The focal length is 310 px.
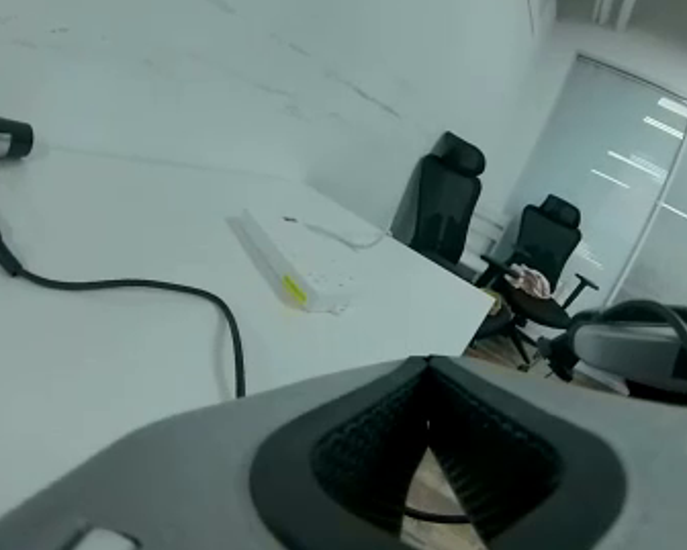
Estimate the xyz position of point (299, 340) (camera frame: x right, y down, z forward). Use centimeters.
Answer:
(-4.5, 6.6, 32.4)

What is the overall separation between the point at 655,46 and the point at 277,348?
324.8 centimetres

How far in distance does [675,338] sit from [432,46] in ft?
3.866

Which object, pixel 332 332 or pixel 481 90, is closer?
pixel 332 332

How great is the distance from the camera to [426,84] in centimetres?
100.8

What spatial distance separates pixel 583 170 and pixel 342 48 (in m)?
2.237

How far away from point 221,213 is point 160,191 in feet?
0.336

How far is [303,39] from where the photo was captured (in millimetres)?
587

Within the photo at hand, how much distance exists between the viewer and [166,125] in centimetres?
52.4

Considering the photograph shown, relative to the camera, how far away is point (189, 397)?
224 mm

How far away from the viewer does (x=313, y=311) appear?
1.226ft

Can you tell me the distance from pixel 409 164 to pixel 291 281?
1059 millimetres

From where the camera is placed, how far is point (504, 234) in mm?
2304

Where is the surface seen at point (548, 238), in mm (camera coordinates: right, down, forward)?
(1502, -225, 1934)

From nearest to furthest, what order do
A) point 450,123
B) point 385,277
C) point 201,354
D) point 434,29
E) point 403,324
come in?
point 201,354
point 403,324
point 385,277
point 434,29
point 450,123

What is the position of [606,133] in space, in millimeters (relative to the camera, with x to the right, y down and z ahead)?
(2029, -1056, 1658)

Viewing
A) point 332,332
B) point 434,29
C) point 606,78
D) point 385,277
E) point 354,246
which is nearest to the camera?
point 332,332

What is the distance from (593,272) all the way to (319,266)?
2496mm

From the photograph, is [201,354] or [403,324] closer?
[201,354]

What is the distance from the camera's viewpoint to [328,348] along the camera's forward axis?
12.88 inches

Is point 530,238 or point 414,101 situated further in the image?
point 530,238

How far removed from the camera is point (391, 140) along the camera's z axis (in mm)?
1065

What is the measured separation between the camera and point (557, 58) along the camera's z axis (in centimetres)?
172.0
